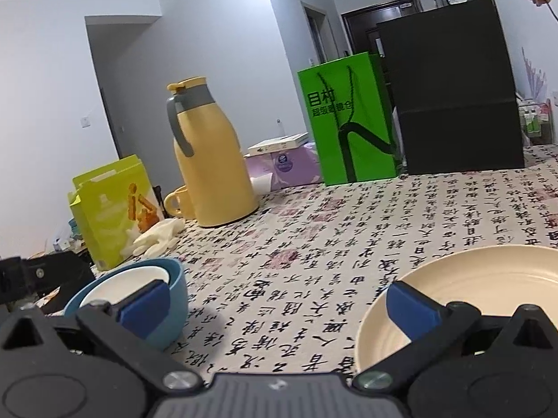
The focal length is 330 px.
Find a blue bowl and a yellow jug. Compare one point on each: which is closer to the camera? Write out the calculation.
Blue bowl: at (180, 308), depth ≈ 31.7 cm
Yellow jug: at (207, 149), depth ≈ 67.4 cm
Depths: 31.7 < 67.4
Answer: blue bowl
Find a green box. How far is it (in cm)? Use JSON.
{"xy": [346, 97], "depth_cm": 69.8}
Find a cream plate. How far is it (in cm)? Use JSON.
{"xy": [500, 278], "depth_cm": 24.6}
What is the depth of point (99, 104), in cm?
274.2
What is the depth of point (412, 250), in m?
0.391
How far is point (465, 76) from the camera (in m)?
0.536
